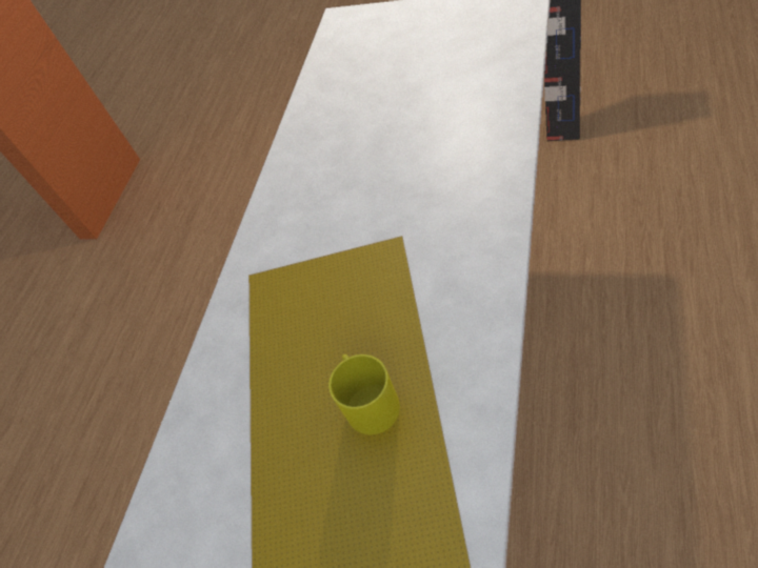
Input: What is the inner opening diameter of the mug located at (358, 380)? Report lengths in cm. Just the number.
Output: 9
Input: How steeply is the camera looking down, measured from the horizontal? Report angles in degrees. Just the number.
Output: 51
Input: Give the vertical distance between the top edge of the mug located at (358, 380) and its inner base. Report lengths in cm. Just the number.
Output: 10
